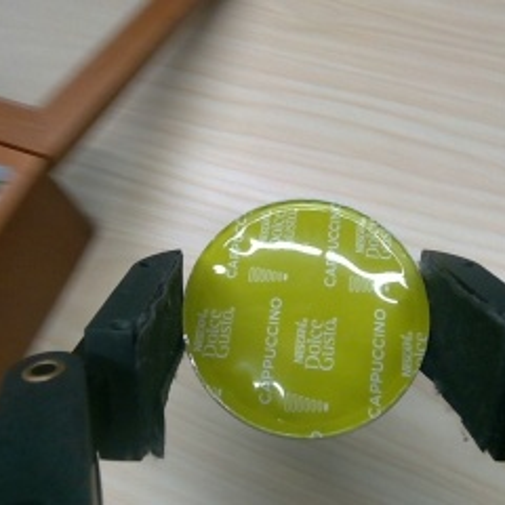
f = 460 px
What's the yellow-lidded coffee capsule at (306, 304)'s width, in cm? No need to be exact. Approx. 5 cm
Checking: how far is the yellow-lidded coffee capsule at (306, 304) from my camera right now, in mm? Approx. 89 mm
